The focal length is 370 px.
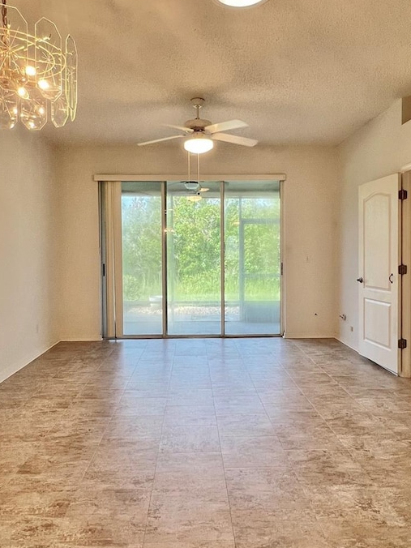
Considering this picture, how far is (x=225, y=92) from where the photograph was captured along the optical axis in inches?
141

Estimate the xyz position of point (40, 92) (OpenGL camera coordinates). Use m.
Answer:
(-0.90, 0.99, -1.99)

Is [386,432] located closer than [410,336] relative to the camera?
Yes

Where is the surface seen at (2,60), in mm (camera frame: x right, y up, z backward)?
(-957, 1006, -1709)

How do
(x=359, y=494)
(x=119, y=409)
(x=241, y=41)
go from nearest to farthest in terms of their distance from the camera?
(x=359, y=494), (x=241, y=41), (x=119, y=409)

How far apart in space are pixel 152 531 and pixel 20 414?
1815 millimetres

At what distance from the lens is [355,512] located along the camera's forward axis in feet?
6.31

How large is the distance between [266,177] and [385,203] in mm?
1978

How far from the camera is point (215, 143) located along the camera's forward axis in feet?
17.8

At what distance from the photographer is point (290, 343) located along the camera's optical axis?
5.43 meters

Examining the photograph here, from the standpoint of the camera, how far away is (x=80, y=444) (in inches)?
102

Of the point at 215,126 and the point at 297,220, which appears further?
the point at 297,220

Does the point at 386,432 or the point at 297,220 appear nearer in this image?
the point at 386,432

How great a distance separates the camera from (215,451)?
2496 mm

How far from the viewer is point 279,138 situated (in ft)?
17.0

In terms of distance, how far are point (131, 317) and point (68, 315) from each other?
3.08 ft

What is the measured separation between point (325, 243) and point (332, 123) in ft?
5.98

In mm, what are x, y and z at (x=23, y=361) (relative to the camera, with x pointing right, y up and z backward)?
(-2140, -1022, -4398)

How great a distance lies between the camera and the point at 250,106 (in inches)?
157

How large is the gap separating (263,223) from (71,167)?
3.03 metres

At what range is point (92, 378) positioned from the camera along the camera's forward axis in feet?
13.0

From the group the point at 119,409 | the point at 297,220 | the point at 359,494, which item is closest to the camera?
the point at 359,494

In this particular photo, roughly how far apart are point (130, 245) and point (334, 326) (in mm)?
3350
